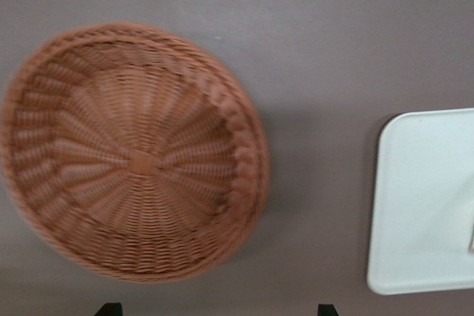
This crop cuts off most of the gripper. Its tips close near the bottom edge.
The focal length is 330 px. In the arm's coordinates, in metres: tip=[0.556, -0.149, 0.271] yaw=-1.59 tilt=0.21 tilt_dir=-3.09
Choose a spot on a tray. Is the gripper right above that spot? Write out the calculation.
Tray: at (424, 199)
Spot straight below the gripper: (232, 169)
Gap right in the image ≈ 0.255 m
Gap up in the image ≈ -0.049 m
Image right, in the arm's axes = (cos(yaw), sin(yaw)) = (cos(-1.59), sin(-1.59)) = (-0.019, -1.000)
Image up, in the arm's axes = (-sin(yaw), cos(yaw)) = (1.000, -0.019)
Move = gap right * image right + gap up * image up = 0.255 * (-0.019, -1.000) + (-0.049) * (1.000, -0.019) = (-0.054, -0.254) m
Goal = tip + move = (0.556, -0.149) + (-0.054, -0.254) = (0.502, -0.403) m
Distance to move = sqrt((-0.054)^2 + (-0.254)^2) = 0.260 m
Lined up (within 0.02 m)? 0.260 >= 0.02, so no
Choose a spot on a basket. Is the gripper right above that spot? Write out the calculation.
Basket: at (135, 151)
Spot straight below the gripper: (232, 169)
Gap right in the image ≈ -0.115 m
Gap up in the image ≈ 0.024 m
Image right, in the arm's axes = (cos(yaw), sin(yaw)) = (cos(-1.59), sin(-1.59)) = (-0.019, -1.000)
Image up, in the arm's axes = (-sin(yaw), cos(yaw)) = (1.000, -0.019)
Move = gap right * image right + gap up * image up = -0.115 * (-0.019, -1.000) + 0.024 * (1.000, -0.019) = (0.026, 0.115) m
Goal = tip + move = (0.556, -0.149) + (0.026, 0.115) = (0.582, -0.034) m
Distance to move = sqrt(0.026^2 + 0.115^2) = 0.118 m
Lined up (within 0.02 m)? 0.118 >= 0.02, so no
